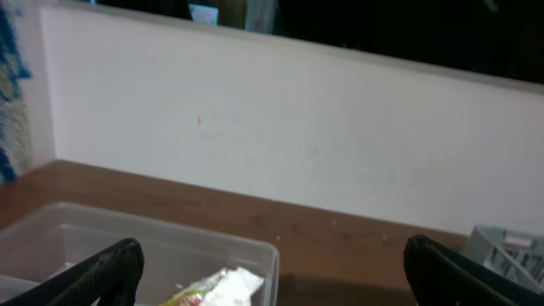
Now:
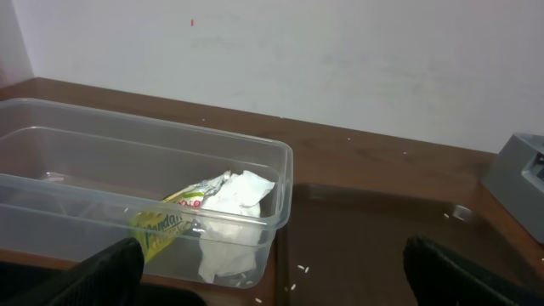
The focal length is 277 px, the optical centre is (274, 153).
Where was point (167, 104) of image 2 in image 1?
[172, 187]
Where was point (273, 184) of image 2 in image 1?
[262, 280]
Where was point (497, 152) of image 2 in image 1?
[468, 234]
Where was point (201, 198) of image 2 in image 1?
[201, 295]
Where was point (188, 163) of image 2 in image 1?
[190, 259]
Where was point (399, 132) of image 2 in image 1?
[379, 214]
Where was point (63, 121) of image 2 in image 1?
[88, 221]
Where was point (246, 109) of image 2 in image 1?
[242, 191]
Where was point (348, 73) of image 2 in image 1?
[331, 164]
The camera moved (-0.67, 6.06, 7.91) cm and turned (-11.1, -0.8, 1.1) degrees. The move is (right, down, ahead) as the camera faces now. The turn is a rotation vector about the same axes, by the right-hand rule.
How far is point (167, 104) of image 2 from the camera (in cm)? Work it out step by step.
In image 1: (172, 187)
Lens distortion: small
With the camera's turn undone = (172, 187) rotated by (11.1, 0.8, -1.1) degrees = (177, 135)
Shift in y = 135 - 104 = 31 px
Pixels from centre = 135 - 153 = -18 px
Depth = (focal length · move down - pixels from centre · move ahead) / shift = (277 · 6.06 - (-18) · 7.91) / 31 = (1678.62 - (-142.38)) / 31 = 1821 / 31 = 58.7 cm
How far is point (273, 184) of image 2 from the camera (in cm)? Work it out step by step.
In image 1: (262, 280)
Lens distortion: small
With the camera's turn undone = (262, 280) rotated by (11.1, 0.8, -1.1) degrees = (268, 220)
Shift in y = 220 - 184 = 36 px
Pixels from centre = 220 - 153 = 67 px
Depth = (focal length · move down - pixels from centre · move ahead) / shift = (277 · 6.06 - 67 · 7.91) / 36 = (1678.62 - 529.97) / 36 = 1148.65 / 36 = 31.9 cm
